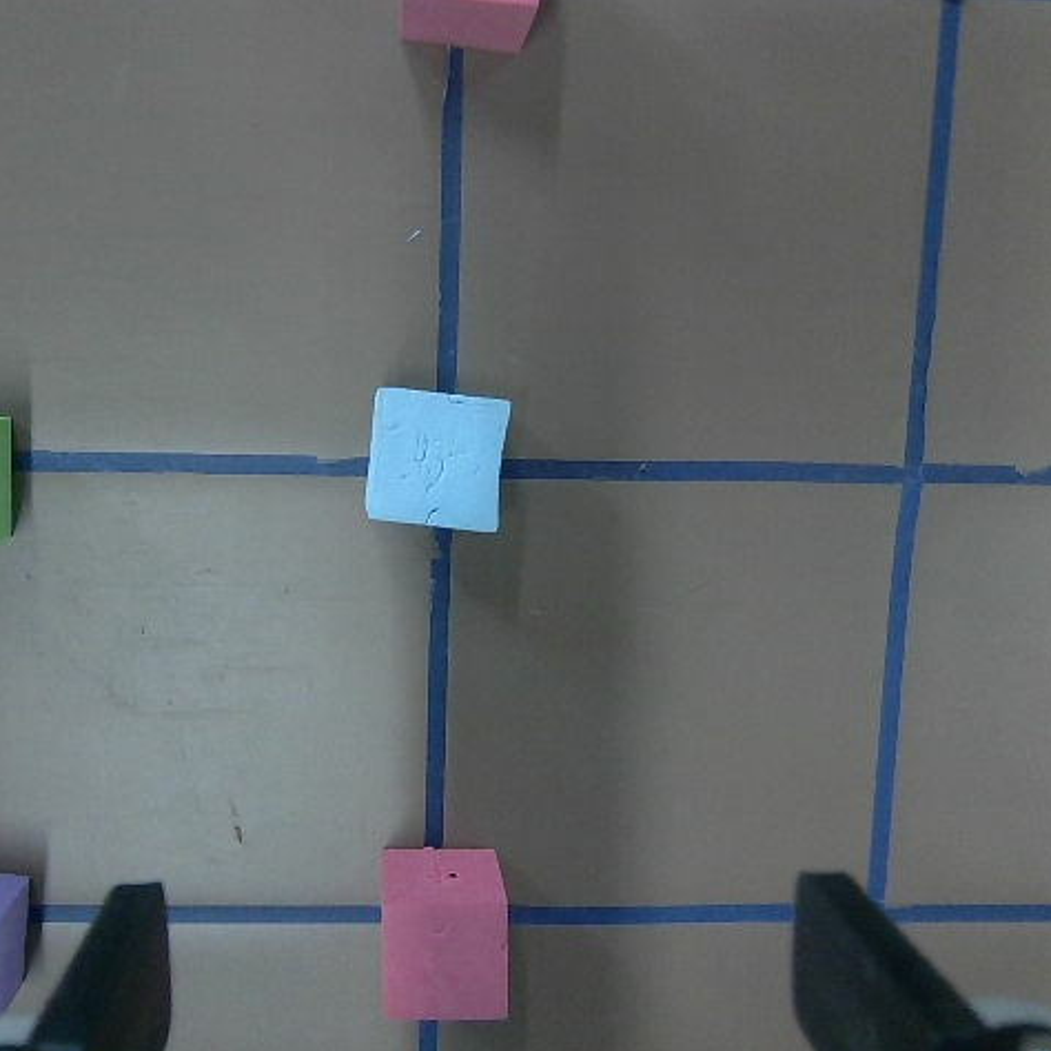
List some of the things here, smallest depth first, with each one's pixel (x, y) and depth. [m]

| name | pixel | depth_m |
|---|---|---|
| light blue block | [435, 457] | 0.468 |
| pink block | [444, 912] | 0.494 |

